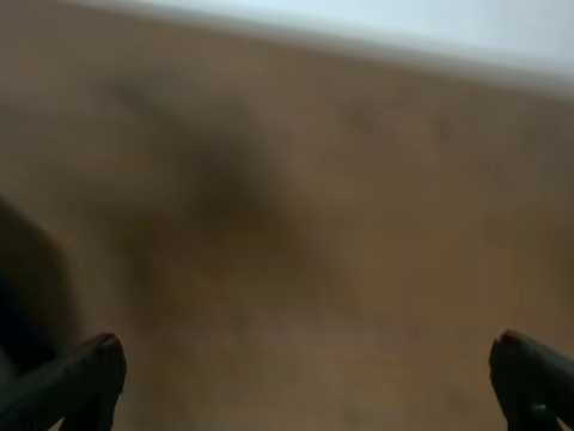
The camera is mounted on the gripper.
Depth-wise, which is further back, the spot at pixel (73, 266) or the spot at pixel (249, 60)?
spot at pixel (249, 60)
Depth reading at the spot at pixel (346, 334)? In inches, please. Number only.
10.9
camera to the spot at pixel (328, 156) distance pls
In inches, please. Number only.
13.3
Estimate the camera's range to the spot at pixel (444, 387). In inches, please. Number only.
10.9
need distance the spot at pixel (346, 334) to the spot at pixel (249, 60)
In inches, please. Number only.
10.0
